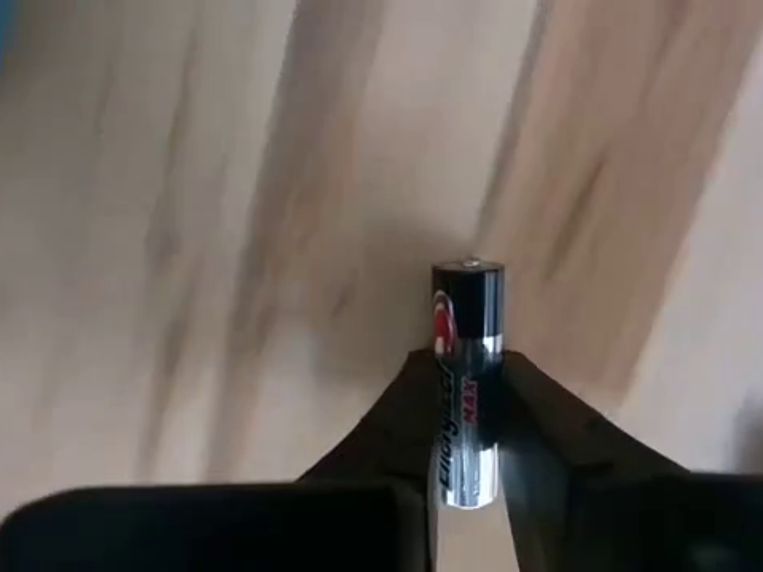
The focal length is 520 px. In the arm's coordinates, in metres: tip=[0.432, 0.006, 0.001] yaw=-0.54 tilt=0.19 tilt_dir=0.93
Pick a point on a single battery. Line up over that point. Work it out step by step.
Single battery: at (469, 375)
Spot straight below the gripper: (468, 377)
Error right in the picture: about -0.001 m
Error up in the picture: about 0.006 m
Picture right, in the arm's axes = (cos(yaw), sin(yaw)) = (cos(-0.54), sin(-0.54)) = (0.858, -0.514)
Picture up, in the arm's axes = (-sin(yaw), cos(yaw)) = (0.514, 0.858)
Move = error right * picture right + error up * picture up = -0.001 * (0.858, -0.514) + 0.006 * (0.514, 0.858) = (0.002, 0.006) m
Target = tip + move = (0.432, 0.006) + (0.002, 0.006) = (0.434, 0.012) m
Distance to move = sqrt(0.002^2 + 0.006^2) = 0.006 m
Lined up before the move (within 0.02 m)? 0.006 < 0.02, so yes
